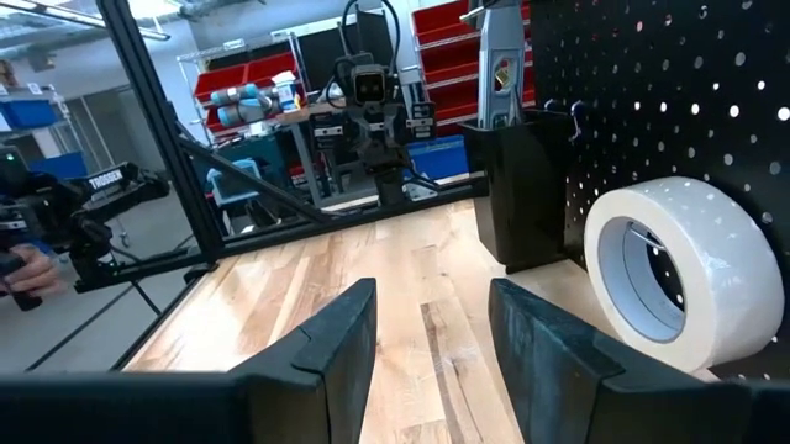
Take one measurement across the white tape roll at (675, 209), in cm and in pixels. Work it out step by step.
Physical span ≈ 10.6 cm
Opposite edges: (659, 178), (709, 366)
Span in pixels = √((709 − 659)² + (366 − 178)²) = 195 px
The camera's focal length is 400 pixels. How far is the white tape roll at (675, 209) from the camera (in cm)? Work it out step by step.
Distance = focal length × physical span / span in pixels = 400 × 10.6 / 195 = 21.7 cm
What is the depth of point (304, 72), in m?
3.506
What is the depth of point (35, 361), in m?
2.379
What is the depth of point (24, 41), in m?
4.276
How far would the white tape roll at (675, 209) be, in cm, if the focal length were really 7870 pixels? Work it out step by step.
Distance = focal length × physical span / span in pixels = 7870 × 10.6 / 195 = 427.8 cm
